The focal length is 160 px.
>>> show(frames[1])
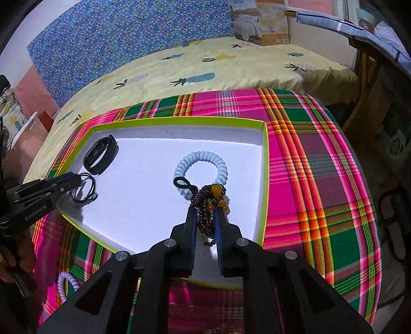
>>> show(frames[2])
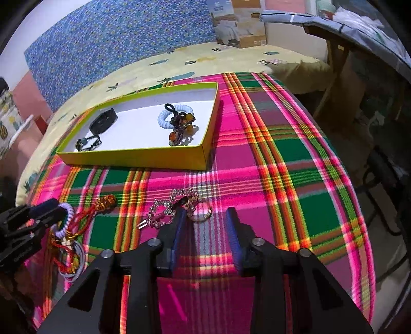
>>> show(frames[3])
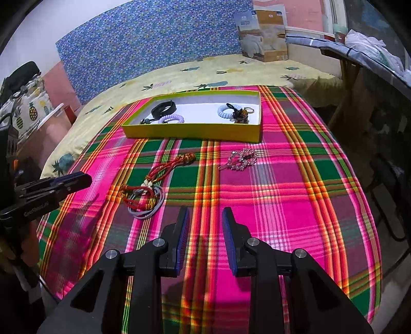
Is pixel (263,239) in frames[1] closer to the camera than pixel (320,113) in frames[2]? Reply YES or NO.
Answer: YES
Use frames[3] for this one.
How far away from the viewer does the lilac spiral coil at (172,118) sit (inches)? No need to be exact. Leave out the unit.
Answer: 13
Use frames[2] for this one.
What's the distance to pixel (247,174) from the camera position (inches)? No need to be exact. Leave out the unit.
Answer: 6
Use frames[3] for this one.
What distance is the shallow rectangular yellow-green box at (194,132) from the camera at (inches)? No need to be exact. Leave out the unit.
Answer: 10
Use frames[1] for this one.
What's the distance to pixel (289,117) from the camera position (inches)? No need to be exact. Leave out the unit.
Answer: 7
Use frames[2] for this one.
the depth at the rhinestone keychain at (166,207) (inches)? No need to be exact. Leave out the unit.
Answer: 5
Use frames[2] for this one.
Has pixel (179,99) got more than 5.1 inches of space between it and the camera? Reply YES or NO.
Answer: YES
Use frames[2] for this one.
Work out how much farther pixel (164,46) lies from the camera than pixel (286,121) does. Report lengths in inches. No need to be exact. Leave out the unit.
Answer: 33
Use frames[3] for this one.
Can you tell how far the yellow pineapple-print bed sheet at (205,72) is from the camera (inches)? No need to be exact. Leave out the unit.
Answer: 36
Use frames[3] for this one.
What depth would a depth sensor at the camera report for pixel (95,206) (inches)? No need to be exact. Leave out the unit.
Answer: 8
